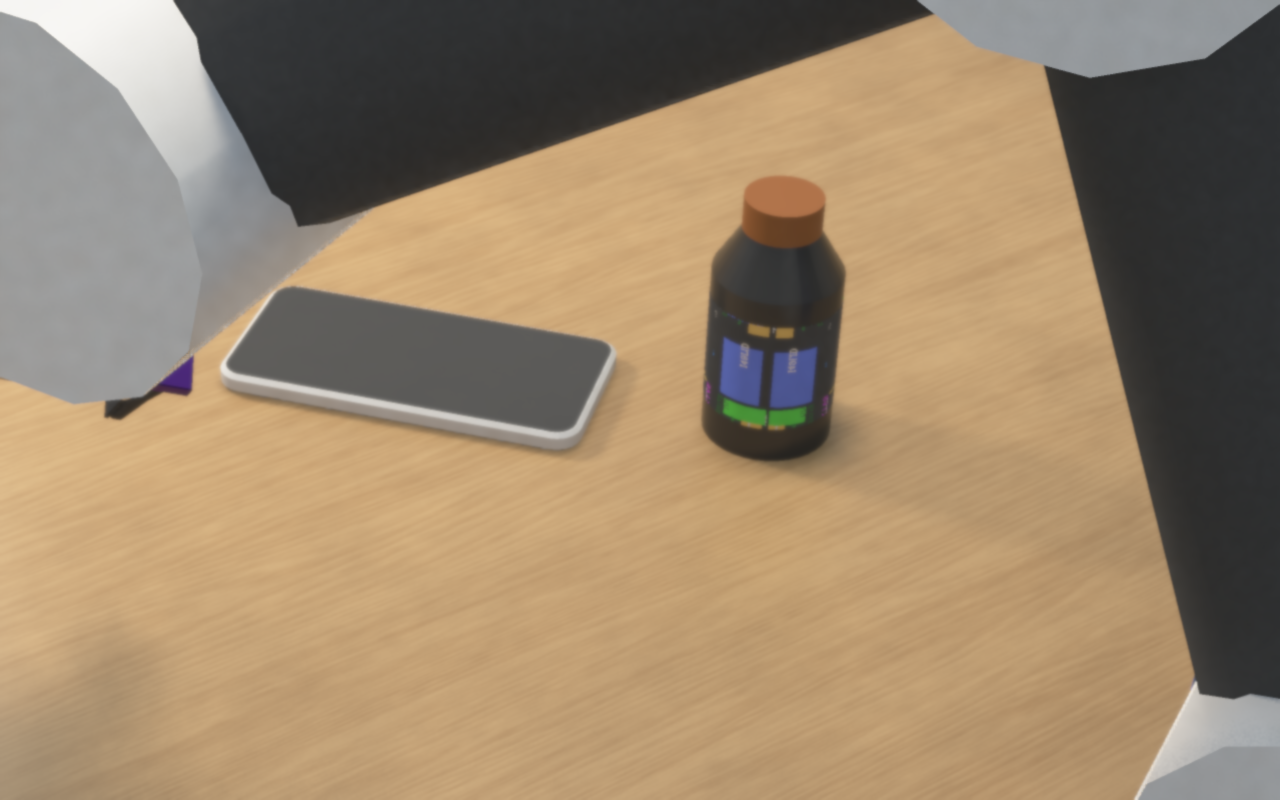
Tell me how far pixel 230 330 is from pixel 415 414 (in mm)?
101

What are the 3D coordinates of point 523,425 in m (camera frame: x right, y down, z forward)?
(-0.044, 0.010, 0.957)

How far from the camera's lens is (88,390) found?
62.3 cm

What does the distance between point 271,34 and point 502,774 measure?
31.4 cm

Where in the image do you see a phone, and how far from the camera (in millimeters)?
[422,367], 986 millimeters

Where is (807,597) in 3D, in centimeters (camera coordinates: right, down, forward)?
(5.9, 7.0, 89.2)

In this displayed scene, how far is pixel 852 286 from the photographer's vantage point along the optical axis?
106.3 centimetres

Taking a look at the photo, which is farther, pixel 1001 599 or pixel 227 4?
pixel 1001 599

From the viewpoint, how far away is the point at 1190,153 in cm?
51.6

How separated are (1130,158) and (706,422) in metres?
0.45

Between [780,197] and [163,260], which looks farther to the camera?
[780,197]

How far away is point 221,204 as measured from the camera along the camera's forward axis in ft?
1.92

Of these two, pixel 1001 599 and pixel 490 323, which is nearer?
pixel 1001 599

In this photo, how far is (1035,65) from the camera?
1236mm

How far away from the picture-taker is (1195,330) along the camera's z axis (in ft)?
1.76

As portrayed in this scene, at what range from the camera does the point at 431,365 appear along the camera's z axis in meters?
0.99

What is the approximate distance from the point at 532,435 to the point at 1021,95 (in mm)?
375

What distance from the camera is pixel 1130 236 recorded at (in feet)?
1.76
